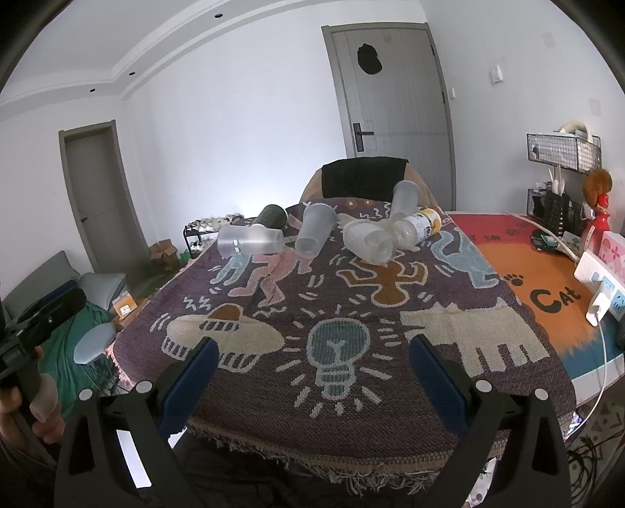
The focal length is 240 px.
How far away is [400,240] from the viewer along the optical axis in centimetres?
45.9

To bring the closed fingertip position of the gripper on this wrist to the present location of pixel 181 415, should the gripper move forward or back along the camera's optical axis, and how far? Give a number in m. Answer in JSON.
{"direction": "back", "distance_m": 0.063}

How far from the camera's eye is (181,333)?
34.6 cm

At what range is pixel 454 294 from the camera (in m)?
0.32

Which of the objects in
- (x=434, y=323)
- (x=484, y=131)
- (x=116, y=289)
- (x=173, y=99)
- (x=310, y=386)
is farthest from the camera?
(x=173, y=99)

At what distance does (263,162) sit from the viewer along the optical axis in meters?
1.92

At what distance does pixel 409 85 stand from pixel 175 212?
2638 millimetres

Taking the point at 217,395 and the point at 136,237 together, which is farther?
the point at 136,237

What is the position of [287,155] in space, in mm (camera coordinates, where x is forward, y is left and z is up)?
(1855, 206, 945)

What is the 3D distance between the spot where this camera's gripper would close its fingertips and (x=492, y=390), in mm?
95

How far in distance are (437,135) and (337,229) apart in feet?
5.18

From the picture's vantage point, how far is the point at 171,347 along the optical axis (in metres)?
0.32

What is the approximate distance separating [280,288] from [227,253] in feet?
0.74

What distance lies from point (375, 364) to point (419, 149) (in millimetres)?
1877

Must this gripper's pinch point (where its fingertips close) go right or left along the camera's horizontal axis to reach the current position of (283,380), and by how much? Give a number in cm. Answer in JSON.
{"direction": "left", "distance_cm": 3.4}

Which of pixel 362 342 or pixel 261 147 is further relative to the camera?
pixel 261 147

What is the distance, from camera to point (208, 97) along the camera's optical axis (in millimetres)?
1660

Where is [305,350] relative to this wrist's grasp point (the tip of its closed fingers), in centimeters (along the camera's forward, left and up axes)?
(15.7, 1.0, -6.6)

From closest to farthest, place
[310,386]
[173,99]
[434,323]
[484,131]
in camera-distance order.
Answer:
[310,386]
[434,323]
[484,131]
[173,99]

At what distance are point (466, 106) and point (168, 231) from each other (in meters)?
3.17

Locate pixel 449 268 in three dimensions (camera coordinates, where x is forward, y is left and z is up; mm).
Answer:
(382, -247, -1)

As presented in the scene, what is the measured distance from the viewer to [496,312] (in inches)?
10.17

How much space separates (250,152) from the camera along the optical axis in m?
1.89

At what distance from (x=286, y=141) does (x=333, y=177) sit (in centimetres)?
121.9

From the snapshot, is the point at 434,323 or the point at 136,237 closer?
the point at 434,323

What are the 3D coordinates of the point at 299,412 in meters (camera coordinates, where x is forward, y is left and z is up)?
(0.210, 0.013, -0.145)

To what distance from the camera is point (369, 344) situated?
0.903 ft
